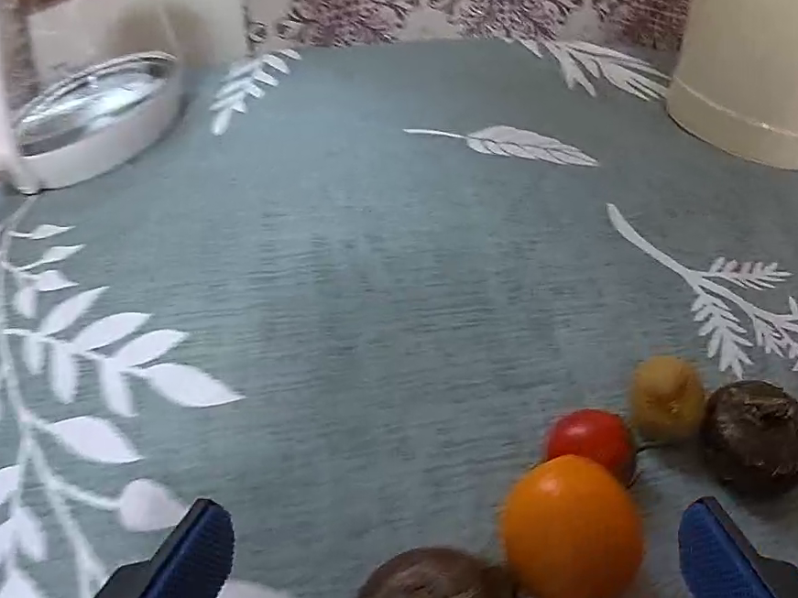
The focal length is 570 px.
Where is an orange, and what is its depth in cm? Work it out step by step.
Location: (572, 531)
Endpoints: (511, 570), (631, 500)
Size in the image = sqrt((631 - 511)^2 + (570 - 500)^2) = 139 px
True size: about 3.4 cm
Depth = focal length * true size / size in the image = 570 * 3.4 / 139 = 13.9 cm
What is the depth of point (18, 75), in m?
0.249
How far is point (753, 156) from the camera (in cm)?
32.5
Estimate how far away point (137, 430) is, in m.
0.177
